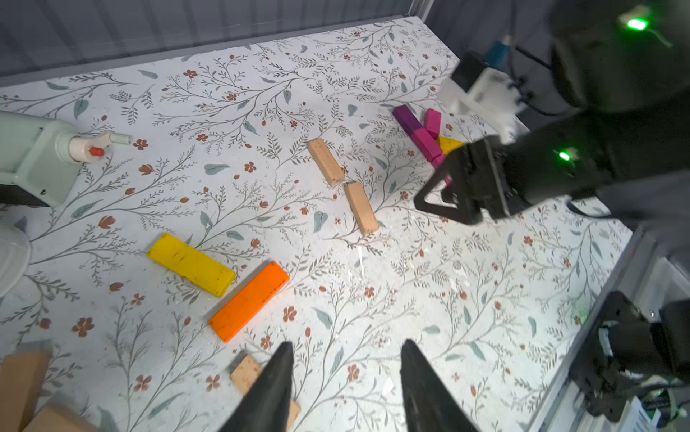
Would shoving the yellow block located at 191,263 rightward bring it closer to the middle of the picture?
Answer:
yes
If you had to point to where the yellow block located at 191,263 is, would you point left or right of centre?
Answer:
left
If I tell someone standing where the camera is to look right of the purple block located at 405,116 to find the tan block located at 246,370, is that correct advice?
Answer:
no
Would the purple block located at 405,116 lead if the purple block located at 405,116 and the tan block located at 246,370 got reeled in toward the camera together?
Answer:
no
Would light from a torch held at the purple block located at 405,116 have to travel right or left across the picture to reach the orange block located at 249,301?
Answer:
left
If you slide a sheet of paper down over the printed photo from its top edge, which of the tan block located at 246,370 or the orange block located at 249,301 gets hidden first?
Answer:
the orange block
